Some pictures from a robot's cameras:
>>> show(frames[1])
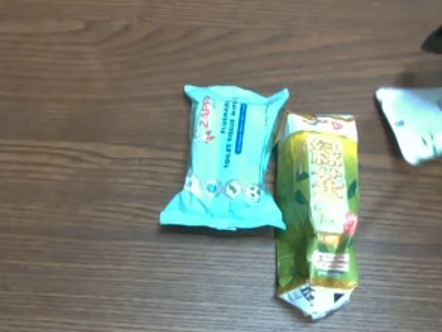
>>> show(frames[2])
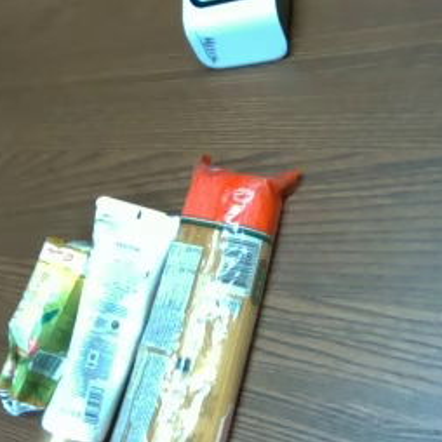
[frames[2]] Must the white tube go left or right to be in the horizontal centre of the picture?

right

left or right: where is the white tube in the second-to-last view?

right

